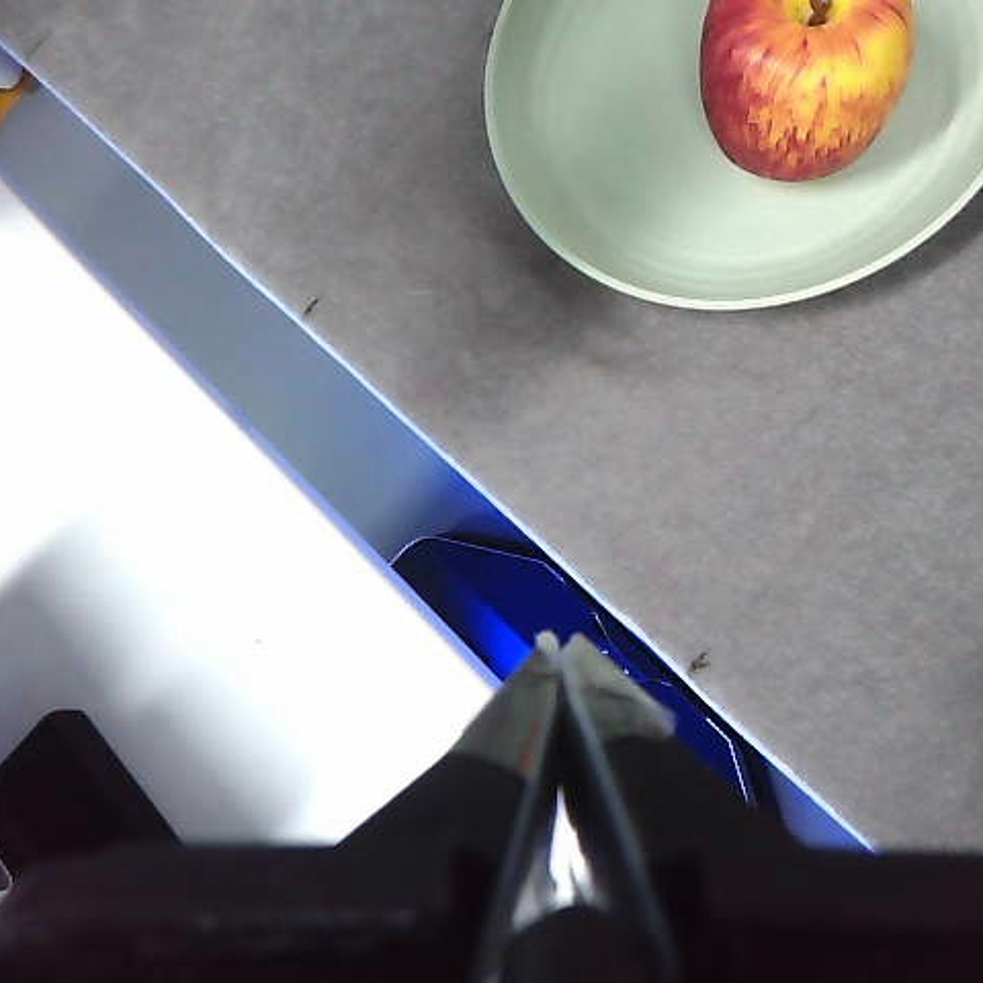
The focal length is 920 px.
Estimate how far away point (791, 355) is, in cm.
34.0
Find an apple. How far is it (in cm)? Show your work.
Location: (803, 76)
Opposite edges: (701, 90), (902, 90)
Size in the image = 902 − 701 = 201 px
Real size ≈ 6.4 cm
Depth = focal length × real size / size in the image = 920 × 6.4 / 201 = 29.3 cm
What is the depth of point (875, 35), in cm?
28.5
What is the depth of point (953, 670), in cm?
30.6
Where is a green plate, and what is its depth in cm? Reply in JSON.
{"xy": [613, 164], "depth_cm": 37.3}
